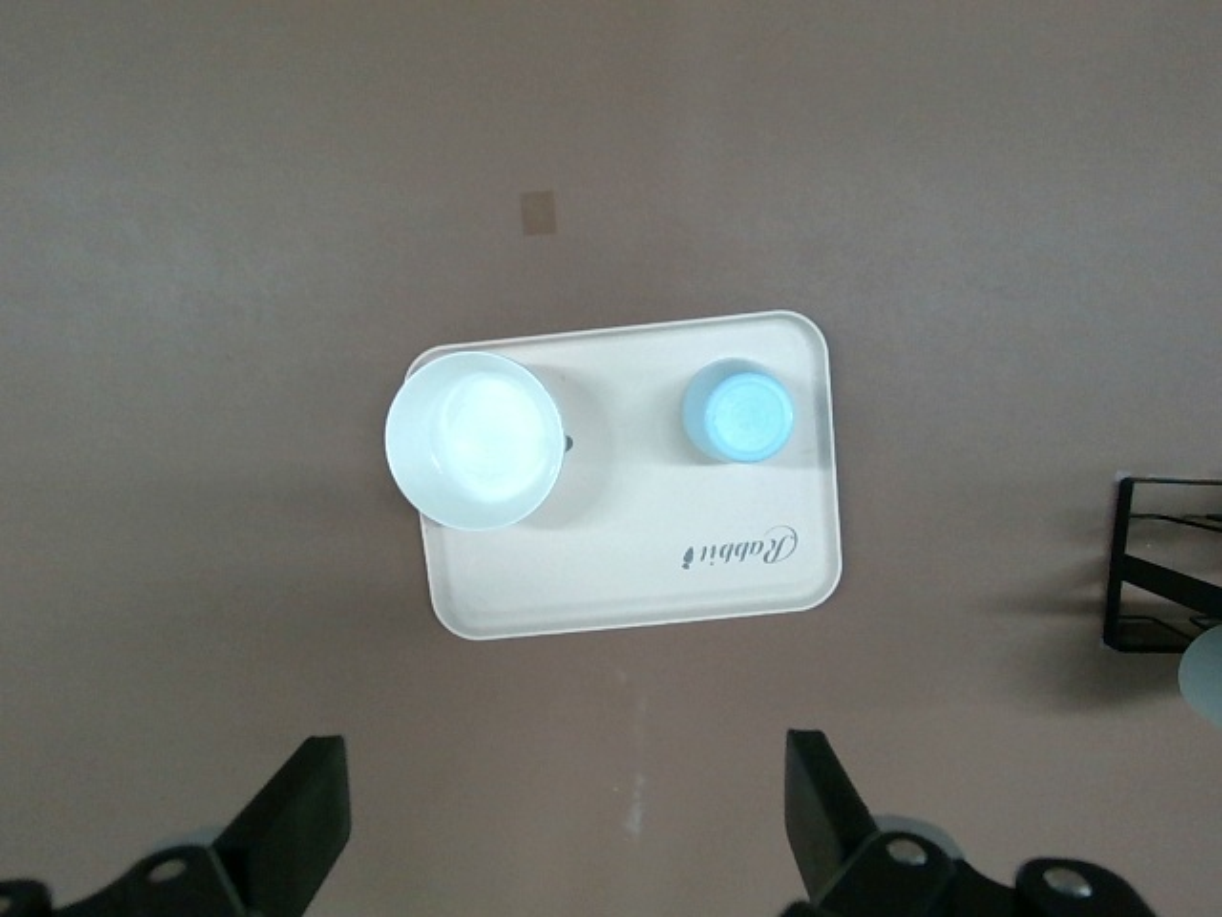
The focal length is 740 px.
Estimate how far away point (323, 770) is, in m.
0.137
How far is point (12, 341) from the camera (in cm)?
54.5
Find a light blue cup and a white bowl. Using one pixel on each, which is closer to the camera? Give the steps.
Light blue cup: pixel (736, 409), depth ≈ 45.5 cm
White bowl: pixel (472, 421), depth ≈ 52.6 cm
Depths: 45.5 < 52.6
Closer: light blue cup
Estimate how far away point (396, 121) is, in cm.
52.0
